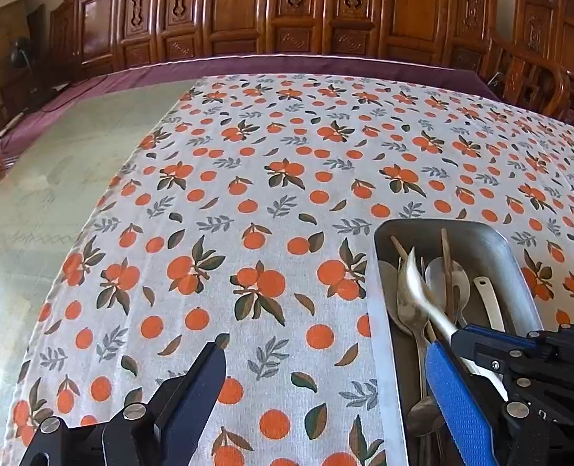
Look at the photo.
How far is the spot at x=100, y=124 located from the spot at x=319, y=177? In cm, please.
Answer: 47.6
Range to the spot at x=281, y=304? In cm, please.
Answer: 26.1
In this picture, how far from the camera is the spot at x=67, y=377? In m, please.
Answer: 0.214
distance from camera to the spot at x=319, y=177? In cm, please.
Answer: 37.5
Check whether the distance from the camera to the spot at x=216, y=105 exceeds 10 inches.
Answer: Yes.
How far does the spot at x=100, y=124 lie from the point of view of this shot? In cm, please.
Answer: 54.5
